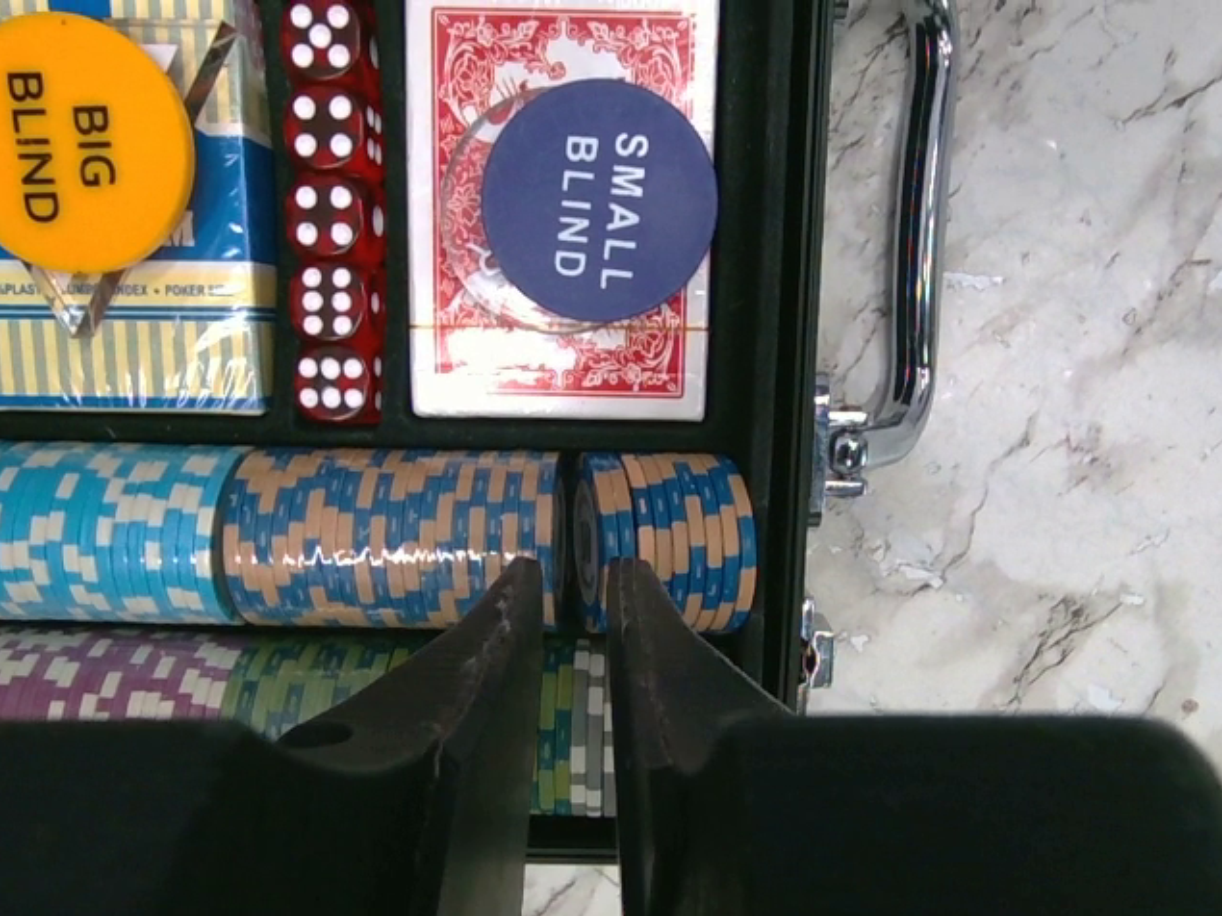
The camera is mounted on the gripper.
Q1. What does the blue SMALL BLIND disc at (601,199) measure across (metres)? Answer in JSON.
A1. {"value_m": 0.047}

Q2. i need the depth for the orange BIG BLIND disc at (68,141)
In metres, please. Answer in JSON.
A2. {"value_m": 0.162}

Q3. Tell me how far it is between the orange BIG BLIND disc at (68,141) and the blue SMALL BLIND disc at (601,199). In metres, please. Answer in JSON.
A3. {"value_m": 0.105}

